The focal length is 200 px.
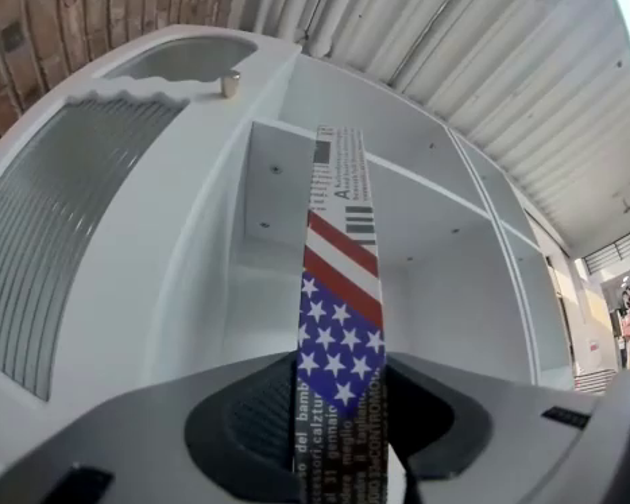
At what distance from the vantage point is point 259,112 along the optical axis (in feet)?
0.65

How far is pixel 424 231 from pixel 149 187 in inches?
14.13

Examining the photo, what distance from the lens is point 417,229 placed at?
0.32 m

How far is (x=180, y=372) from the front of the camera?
118mm

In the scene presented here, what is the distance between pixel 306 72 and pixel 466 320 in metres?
0.57

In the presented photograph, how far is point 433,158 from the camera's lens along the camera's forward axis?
43.0cm

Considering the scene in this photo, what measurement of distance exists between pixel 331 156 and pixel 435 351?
15.41 inches

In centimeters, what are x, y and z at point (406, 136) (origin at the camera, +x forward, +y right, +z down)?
(45.5, 23.2, -30.2)

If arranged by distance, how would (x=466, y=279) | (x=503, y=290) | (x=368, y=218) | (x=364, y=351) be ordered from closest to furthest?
(x=364, y=351), (x=368, y=218), (x=503, y=290), (x=466, y=279)

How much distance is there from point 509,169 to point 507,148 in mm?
265

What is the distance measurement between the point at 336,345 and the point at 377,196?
22.7cm

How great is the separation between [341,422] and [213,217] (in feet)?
0.50

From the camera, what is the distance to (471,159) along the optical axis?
0.46m

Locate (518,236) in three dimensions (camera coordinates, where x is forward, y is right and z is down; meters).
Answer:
(0.299, 0.411, -0.034)

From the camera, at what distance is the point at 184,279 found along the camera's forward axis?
4.24 inches

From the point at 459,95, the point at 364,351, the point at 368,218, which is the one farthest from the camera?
the point at 459,95

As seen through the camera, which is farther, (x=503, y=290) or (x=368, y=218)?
(x=503, y=290)

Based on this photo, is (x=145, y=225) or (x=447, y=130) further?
(x=447, y=130)

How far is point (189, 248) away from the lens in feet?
0.36

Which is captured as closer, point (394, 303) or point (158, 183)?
point (158, 183)

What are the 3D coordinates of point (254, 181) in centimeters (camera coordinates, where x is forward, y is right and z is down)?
(25.2, -7.9, -9.1)

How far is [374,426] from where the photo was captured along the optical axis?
0.07 meters

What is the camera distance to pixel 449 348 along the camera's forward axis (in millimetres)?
299
